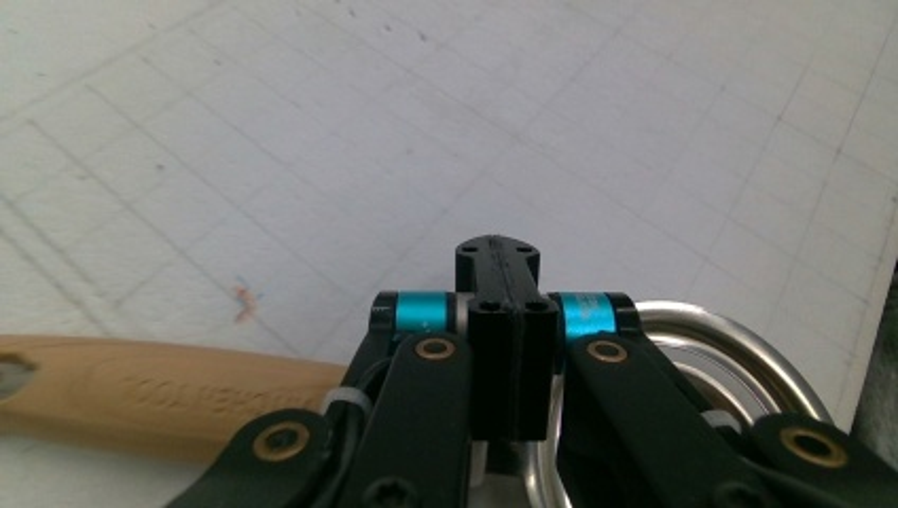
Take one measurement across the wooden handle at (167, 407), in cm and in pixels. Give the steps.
Physical span: about 2.3 cm
Endpoints: (163, 455), (173, 345)
Span in the image = sqrt((173 - 163)^2 + (455 - 345)^2) = 110 px
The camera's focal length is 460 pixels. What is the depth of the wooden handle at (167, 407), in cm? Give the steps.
Depth = focal length * physical span / span in the image = 460 * 2.3 / 110 = 9.6 cm
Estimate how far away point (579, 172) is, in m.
0.154
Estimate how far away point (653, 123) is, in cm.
16.9
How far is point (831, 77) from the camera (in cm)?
19.3
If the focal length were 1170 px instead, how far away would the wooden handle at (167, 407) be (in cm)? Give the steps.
Depth = focal length * physical span / span in the image = 1170 * 2.3 / 110 = 24.5 cm
